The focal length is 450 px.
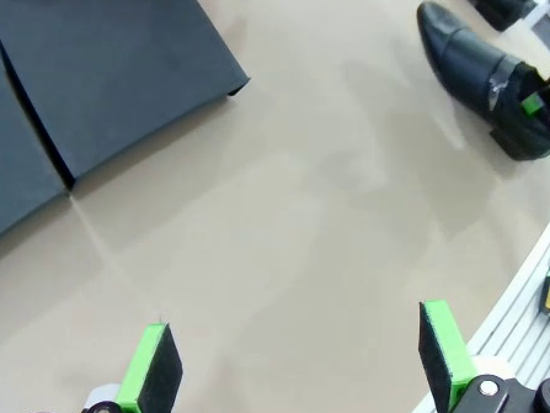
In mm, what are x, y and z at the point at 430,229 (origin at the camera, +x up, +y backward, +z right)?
(-30, -541, 196)

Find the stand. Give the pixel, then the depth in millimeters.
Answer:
[106,56], 406 millimeters

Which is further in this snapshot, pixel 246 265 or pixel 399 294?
pixel 399 294

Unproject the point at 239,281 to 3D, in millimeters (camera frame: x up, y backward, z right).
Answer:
(-77, -451, -37)

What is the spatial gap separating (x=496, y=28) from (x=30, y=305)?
90.5 centimetres

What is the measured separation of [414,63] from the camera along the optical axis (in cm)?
65.0

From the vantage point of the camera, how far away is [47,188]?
0.364 meters

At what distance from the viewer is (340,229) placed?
0.506 m

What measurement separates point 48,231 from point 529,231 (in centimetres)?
63.8

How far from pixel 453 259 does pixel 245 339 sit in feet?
0.936

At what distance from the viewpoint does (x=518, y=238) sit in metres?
0.584

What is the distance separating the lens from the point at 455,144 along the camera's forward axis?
61.1 centimetres

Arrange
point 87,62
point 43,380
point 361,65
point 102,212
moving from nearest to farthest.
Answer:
point 43,380 → point 87,62 → point 102,212 → point 361,65

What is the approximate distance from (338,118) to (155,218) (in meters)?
0.267

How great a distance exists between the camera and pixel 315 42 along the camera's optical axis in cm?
60.6

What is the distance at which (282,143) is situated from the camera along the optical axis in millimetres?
526

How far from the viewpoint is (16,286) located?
38.3 centimetres

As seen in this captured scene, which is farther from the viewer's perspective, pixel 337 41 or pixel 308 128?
pixel 337 41
